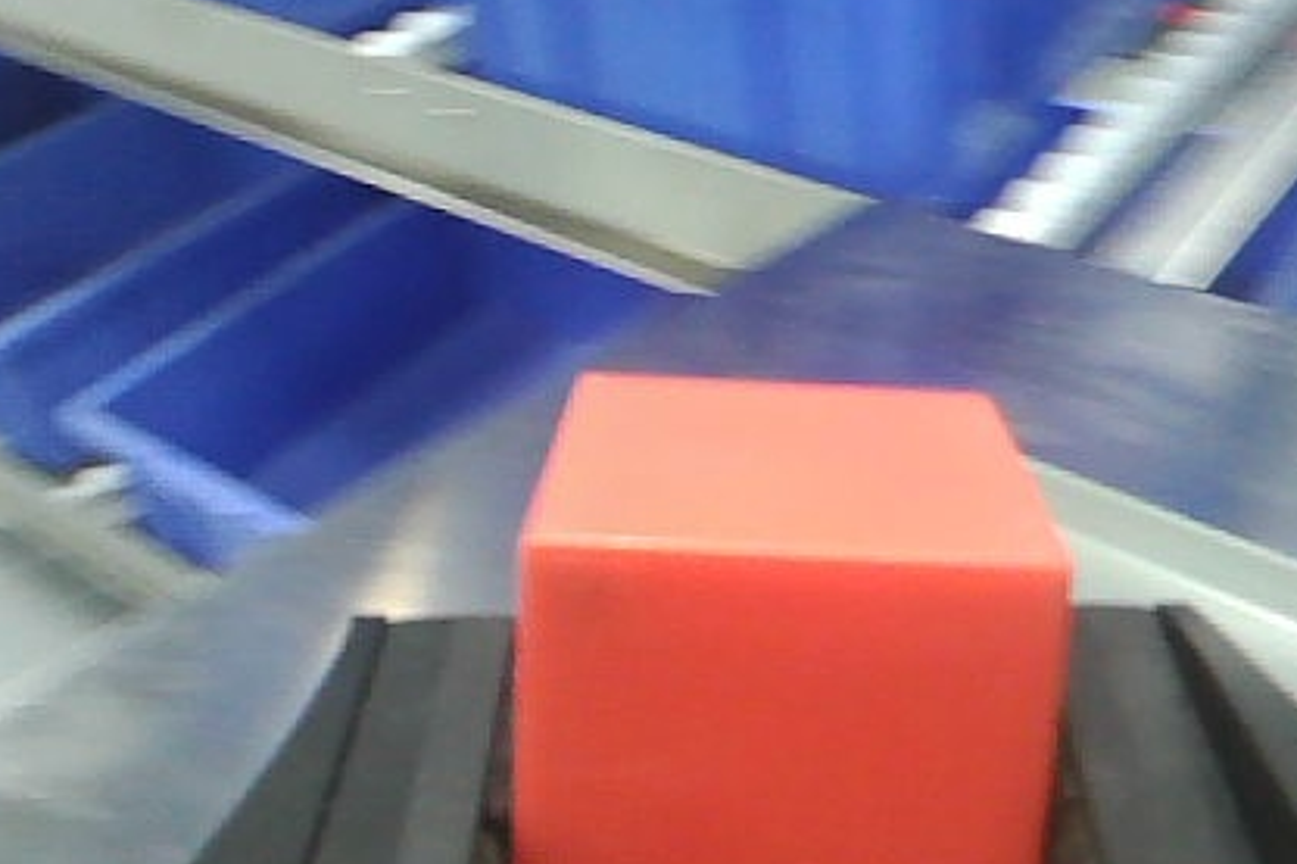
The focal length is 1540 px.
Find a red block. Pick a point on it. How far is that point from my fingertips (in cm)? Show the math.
Where the fingertips would meet: at (765, 680), depth ≈ 12.0 cm
Red block: at (790, 628), depth ≈ 9.7 cm
Forward = object depth − fingertip depth = 9.7 − 12.0 = -2.3 cm
Right of the fingertips ≈ 0.2 cm
Down from the fingertips ≈ -0.9 cm
Total distance = √(forward² + right² + down²) = √((-2.3)² + 0.2² + (-0.9)²) = 2.5 cm
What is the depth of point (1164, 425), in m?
0.534
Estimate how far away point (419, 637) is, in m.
0.109
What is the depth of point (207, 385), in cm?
133.2
